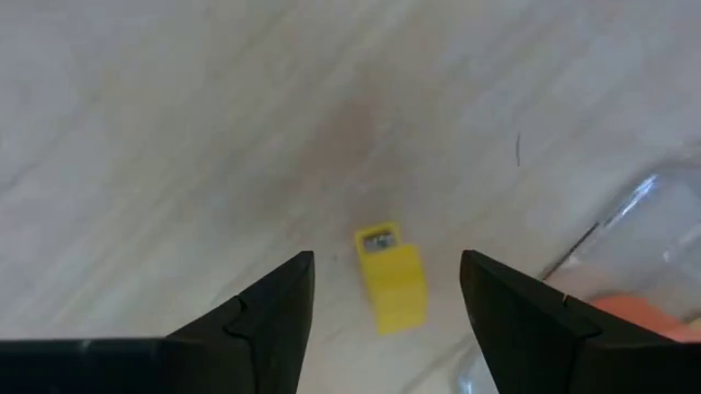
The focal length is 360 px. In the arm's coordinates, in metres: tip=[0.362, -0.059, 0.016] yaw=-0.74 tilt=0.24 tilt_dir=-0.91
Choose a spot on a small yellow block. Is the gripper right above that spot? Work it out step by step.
Small yellow block: at (390, 258)
Going straight down, the gripper lands at: (368, 232)
Error right in the image ≈ 0.009 m
Error up in the image ≈ -0.012 m
Image right, in the arm's axes = (cos(yaw), sin(yaw)) = (cos(-0.74), sin(-0.74)) = (0.738, -0.674)
Image up, in the arm's axes = (-sin(yaw), cos(yaw)) = (0.674, 0.738)
Move = error right × image right + error up × image up = 0.009 × (0.738, -0.674) + (-0.012) × (0.674, 0.738) = (-0.001, -0.015) m
New position = tip + move = (0.362, -0.059) + (-0.001, -0.015) = (0.361, -0.074) m
Length of the move = √((-0.001)² + (-0.015)²) = 0.015 m
Lined up (within 0.02 m)? 0.015 < 0.02, so yes
